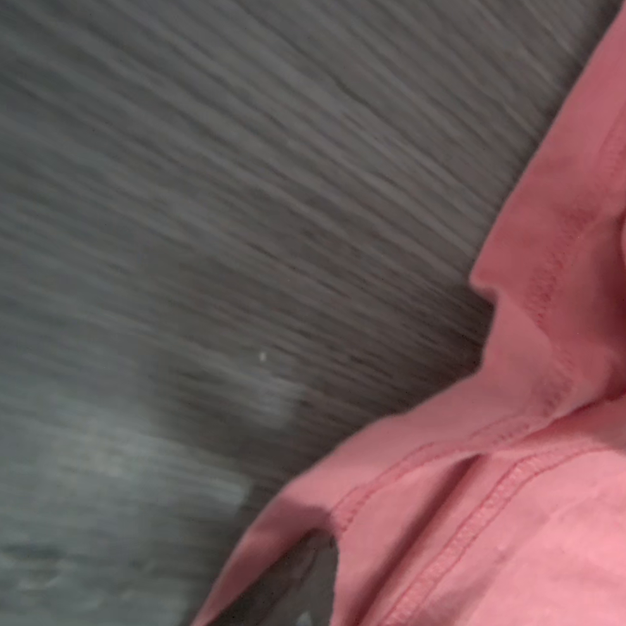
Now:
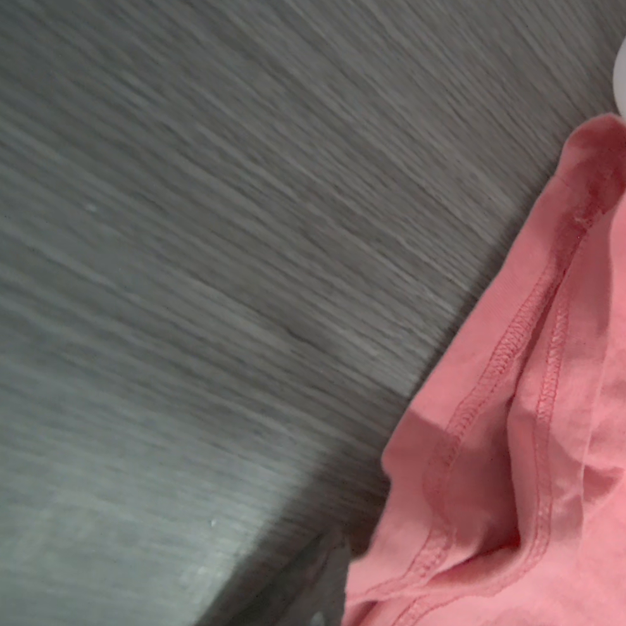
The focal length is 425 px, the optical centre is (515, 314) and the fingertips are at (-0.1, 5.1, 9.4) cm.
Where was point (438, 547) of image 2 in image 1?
[554, 388]
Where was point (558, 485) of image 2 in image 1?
out of view
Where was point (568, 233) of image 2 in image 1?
out of view
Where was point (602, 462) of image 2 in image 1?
out of view
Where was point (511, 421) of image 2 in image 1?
out of view
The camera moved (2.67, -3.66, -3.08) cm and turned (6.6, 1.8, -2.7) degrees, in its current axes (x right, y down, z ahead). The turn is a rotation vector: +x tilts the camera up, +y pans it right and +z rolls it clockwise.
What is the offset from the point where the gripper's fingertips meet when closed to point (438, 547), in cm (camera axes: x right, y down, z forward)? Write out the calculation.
In image 1: (554, 388)
Lens distortion: small, but non-square pixels can throw off triangulation
Depth ~ 13.0 cm
Right of the camera ~ -2.4 cm
Down from the camera ~ 6.7 cm
From the fingertips = (right, down, depth) - fingertips = (-2.4, 6.7, 13.0) - (-0.1, 5.1, 9.4) = (-2.3, 1.6, 3.6) cm
Between the fingers? no
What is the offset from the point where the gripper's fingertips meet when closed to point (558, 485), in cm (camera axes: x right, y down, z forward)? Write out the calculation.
In image 1: out of view, so can't triangulate
Depth ~ 13.9 cm
Right of the camera ~ 1.4 cm
Down from the camera ~ 5.2 cm
From the fingertips = (right, down, depth) - fingertips = (1.4, 5.2, 13.9) - (-0.1, 5.1, 9.4) = (1.5, 0.1, 4.5) cm
Between the fingers? no
